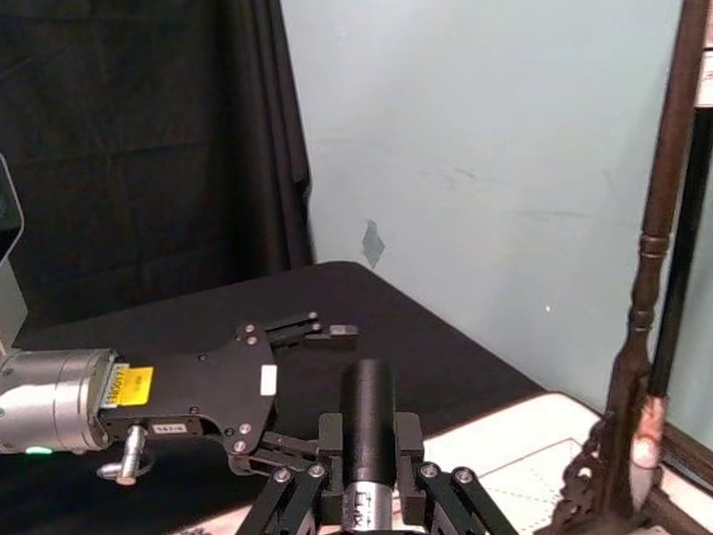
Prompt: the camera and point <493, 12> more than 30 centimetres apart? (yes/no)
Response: Yes.

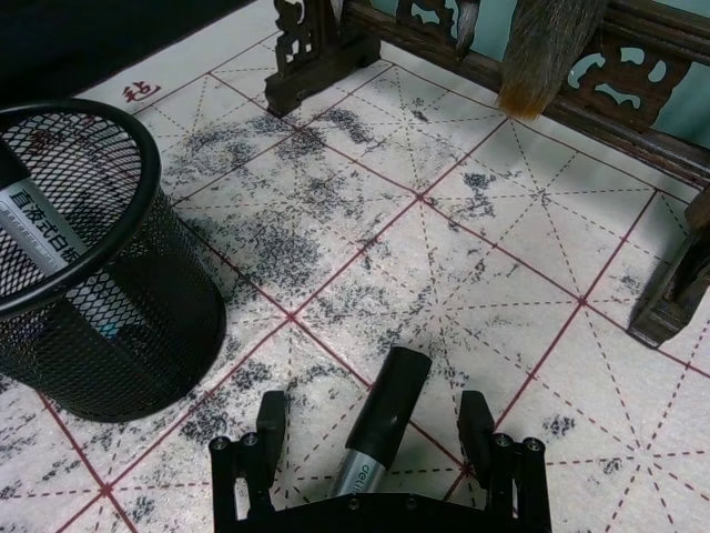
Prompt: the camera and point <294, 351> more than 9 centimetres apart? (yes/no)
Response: Yes.

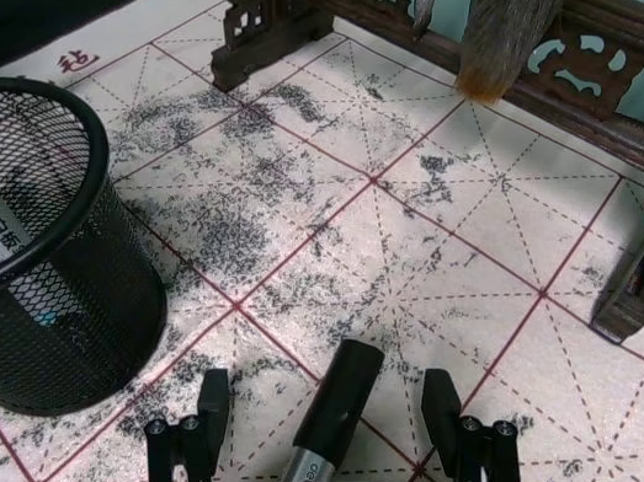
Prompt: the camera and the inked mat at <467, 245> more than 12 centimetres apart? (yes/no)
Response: Yes.

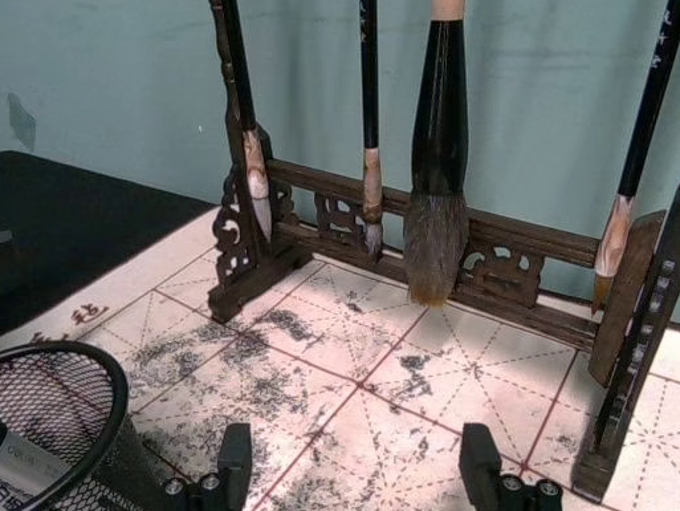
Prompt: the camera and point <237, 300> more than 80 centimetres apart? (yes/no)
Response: No.

